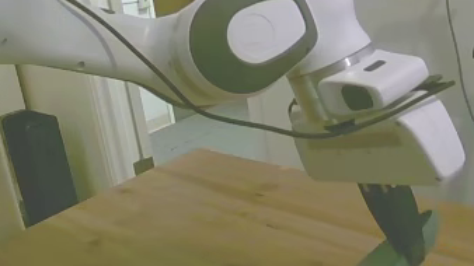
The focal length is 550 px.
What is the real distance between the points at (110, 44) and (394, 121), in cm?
26.2
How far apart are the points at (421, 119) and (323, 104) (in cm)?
8.9
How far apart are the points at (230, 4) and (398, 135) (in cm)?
17.9
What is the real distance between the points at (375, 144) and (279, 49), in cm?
13.1
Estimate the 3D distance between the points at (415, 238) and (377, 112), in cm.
15.6
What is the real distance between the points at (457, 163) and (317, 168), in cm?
17.3
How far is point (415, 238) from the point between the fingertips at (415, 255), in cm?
2.5
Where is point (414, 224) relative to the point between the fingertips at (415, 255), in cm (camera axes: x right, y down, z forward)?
-0.5, -3.5, -1.6
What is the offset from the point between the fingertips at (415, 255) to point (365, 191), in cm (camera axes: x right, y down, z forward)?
-5.0, -6.4, 0.1
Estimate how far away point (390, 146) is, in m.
0.479
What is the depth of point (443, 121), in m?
0.456
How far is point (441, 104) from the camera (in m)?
0.461
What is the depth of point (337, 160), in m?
0.554
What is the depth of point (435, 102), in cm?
45.9
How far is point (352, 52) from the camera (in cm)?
49.5
